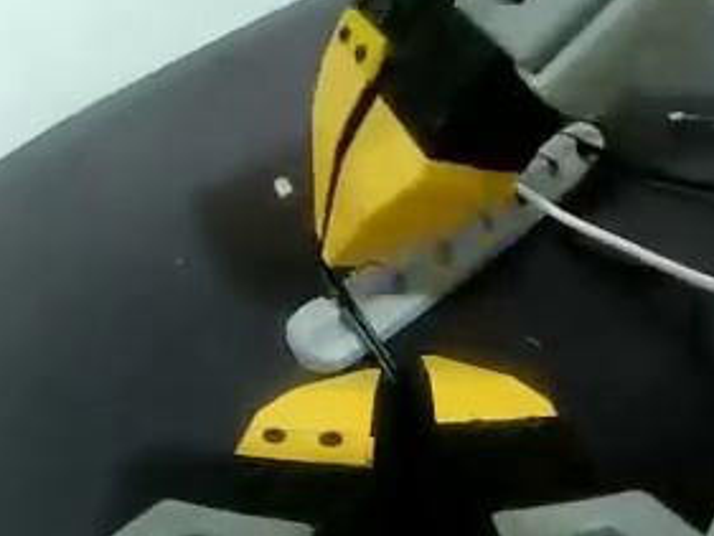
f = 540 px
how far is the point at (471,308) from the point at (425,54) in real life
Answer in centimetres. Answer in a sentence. The point at (471,308) lies at a distance from the point at (425,54) of about 7.2 cm.
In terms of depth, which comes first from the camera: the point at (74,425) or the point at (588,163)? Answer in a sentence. For the point at (74,425) versus the point at (588,163), closer to the camera is the point at (74,425).
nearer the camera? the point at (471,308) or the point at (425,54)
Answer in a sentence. In this photo, of the point at (471,308) and the point at (425,54), the one closer to the camera is the point at (425,54).
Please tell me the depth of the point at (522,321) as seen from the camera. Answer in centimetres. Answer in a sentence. The depth of the point at (522,321) is 13.1 cm.
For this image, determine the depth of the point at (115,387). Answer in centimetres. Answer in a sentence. Seen from the camera, the point at (115,387) lies at a depth of 13.8 cm.
